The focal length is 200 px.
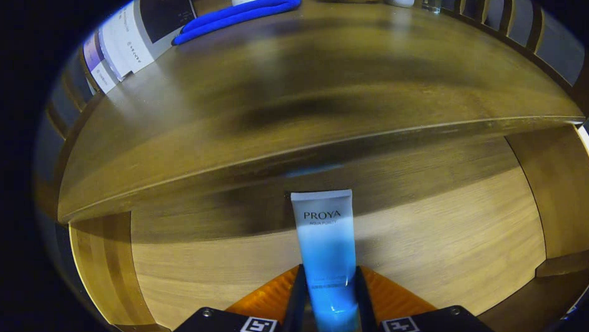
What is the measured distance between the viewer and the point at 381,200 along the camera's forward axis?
0.148 meters

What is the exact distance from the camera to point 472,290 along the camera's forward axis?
8.9 centimetres

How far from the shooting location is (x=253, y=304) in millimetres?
82

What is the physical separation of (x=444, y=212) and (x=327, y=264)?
0.109m

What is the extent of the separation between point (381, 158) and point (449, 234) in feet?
0.315

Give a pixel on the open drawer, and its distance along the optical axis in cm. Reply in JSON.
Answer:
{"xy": [462, 244], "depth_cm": 11.4}

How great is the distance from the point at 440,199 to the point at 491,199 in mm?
65

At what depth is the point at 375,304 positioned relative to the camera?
0.074 metres

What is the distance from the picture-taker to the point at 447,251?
4.54 inches

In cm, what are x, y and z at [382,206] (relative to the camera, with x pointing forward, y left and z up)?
(14.6, -6.8, -3.6)

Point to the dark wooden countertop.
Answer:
[312, 94]

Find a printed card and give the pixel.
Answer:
(128, 37)

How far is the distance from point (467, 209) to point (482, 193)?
2.9 centimetres

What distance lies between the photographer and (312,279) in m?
0.115

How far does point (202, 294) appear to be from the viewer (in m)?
0.134

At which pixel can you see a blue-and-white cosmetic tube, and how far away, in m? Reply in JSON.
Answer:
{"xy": [327, 250], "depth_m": 0.117}

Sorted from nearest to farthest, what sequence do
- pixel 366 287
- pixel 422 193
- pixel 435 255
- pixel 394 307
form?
pixel 394 307
pixel 366 287
pixel 435 255
pixel 422 193

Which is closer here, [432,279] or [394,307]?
[394,307]

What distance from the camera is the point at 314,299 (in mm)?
110

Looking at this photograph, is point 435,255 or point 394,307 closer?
point 394,307

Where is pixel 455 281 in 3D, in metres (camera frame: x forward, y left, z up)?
(0.100, -0.127, -0.106)

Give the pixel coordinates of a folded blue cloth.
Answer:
(240, 15)
